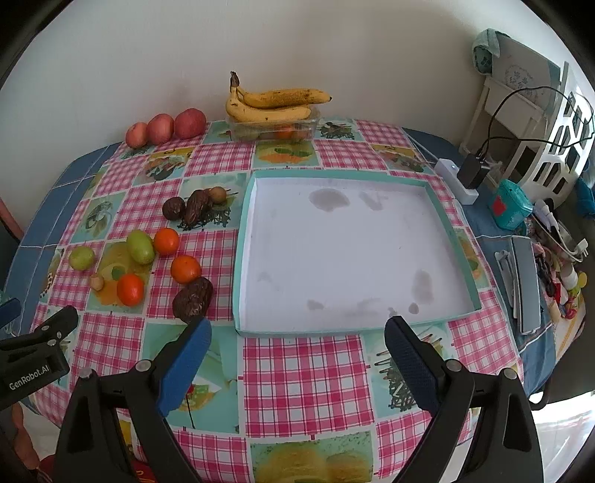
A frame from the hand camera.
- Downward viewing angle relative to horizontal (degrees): 54
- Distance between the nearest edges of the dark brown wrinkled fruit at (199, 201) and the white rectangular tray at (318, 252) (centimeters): 5.6
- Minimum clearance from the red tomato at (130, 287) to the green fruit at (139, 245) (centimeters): 2.5
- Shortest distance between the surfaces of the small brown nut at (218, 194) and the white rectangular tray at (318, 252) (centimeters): 3.3
